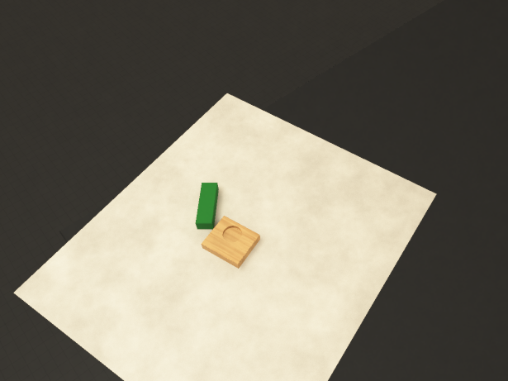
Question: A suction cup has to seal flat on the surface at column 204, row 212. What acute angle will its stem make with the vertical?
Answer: ~0°

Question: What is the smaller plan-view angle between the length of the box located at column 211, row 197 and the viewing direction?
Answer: ~8°

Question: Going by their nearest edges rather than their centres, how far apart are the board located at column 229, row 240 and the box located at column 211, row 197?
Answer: ~0.4 cm

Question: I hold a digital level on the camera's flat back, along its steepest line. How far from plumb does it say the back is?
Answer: ~54°

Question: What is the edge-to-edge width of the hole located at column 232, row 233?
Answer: ~2.7 cm

